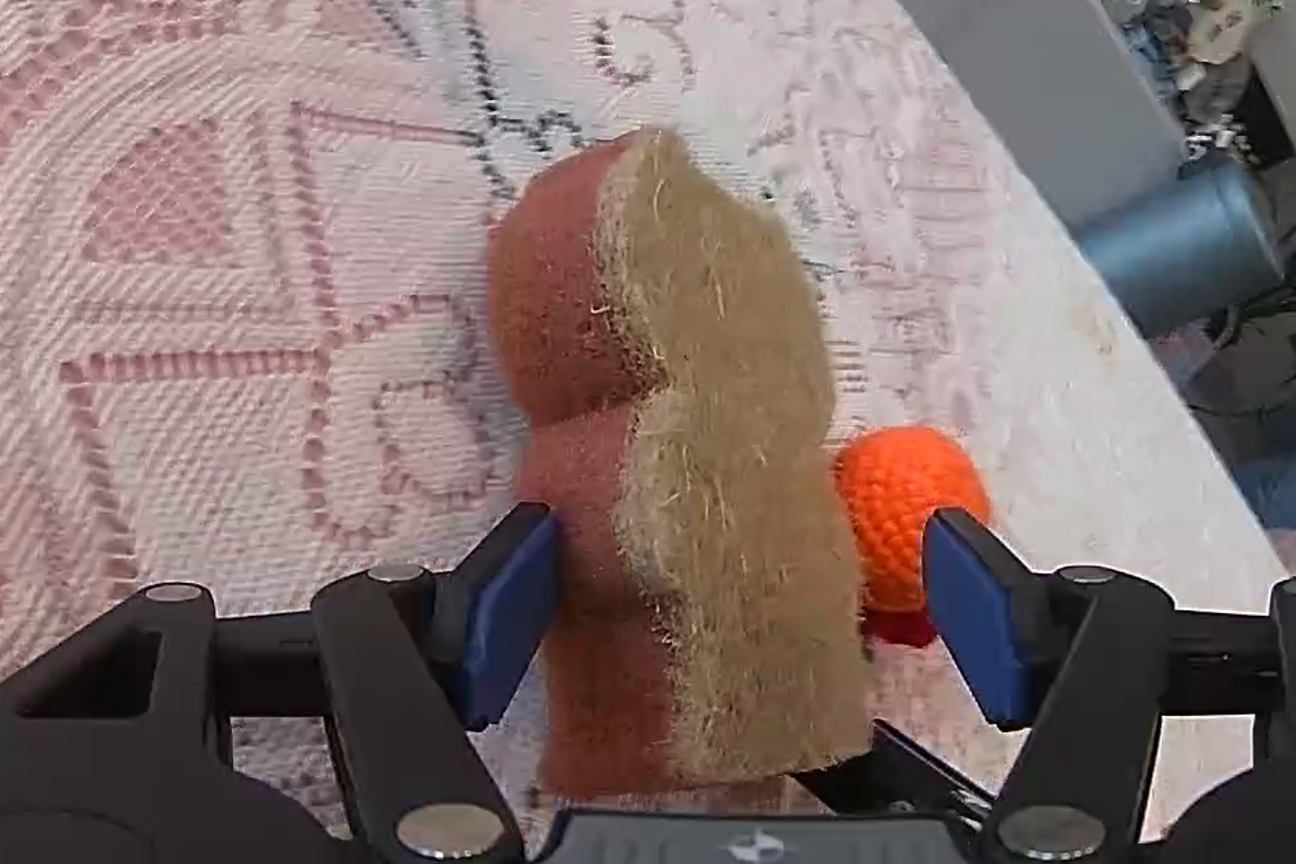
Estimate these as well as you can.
What's the actual width across the sponge at pixel (654, 317)? Tell me briefly. Looks like 5.0 cm.
